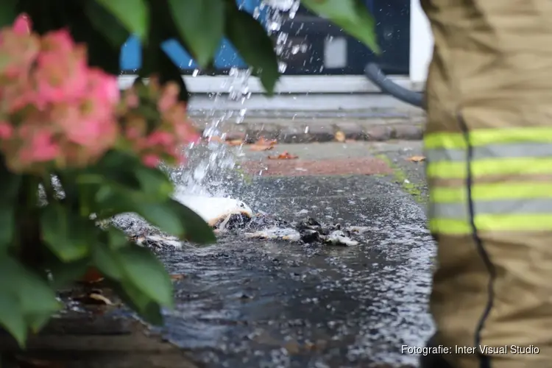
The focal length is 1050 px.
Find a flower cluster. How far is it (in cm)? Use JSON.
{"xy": [155, 123], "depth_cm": 116.8}
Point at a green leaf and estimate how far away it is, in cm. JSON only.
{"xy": [253, 46], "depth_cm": 129.4}
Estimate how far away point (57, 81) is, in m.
1.078
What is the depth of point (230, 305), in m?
1.675
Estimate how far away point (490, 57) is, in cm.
130.8
